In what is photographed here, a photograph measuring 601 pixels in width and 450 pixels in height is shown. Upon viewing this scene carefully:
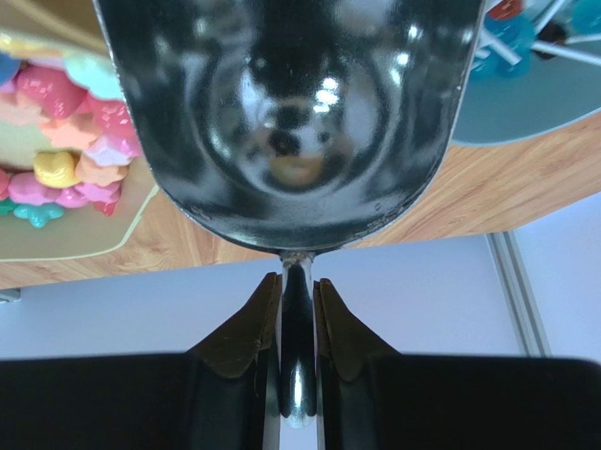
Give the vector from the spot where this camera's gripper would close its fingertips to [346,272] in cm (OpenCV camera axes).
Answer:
(7.1, 5.5, 46.8)

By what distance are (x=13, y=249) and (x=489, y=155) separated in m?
0.326

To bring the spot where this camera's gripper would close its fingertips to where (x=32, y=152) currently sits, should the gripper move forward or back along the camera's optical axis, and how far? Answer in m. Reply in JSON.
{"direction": "forward", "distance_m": 0.045}

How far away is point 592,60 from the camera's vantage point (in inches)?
6.05

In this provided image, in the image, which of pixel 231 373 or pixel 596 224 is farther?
pixel 596 224

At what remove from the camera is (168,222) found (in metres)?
0.344

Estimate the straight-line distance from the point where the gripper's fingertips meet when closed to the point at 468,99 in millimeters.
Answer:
105

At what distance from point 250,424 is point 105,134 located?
0.147 meters

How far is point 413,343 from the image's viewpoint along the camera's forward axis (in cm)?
61.6

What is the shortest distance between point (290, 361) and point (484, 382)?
78mm

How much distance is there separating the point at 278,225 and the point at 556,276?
0.603 metres

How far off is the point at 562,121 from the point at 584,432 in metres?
0.172

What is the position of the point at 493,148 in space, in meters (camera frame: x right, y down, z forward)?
(0.143, -0.057, 0.297)

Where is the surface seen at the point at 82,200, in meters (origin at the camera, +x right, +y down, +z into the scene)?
(-0.123, -0.014, 0.228)

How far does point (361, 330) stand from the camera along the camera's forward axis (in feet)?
0.274

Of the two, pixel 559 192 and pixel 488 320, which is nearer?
pixel 559 192

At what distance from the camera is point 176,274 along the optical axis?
0.578 meters

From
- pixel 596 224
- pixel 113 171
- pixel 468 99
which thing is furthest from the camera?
pixel 596 224

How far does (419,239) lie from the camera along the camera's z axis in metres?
0.572

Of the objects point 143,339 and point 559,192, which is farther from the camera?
point 143,339

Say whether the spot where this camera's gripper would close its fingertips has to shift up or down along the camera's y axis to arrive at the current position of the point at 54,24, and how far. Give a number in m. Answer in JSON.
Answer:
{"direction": "up", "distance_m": 0.059}

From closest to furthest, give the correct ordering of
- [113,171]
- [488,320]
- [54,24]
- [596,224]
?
1. [54,24]
2. [113,171]
3. [596,224]
4. [488,320]

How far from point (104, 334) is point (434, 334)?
1.581 feet

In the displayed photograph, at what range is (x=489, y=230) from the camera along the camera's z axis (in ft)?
1.945

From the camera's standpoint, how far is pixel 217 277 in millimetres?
585

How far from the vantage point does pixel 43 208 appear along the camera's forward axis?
0.225 m

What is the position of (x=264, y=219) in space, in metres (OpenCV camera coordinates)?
(-0.010, -0.002, 0.114)
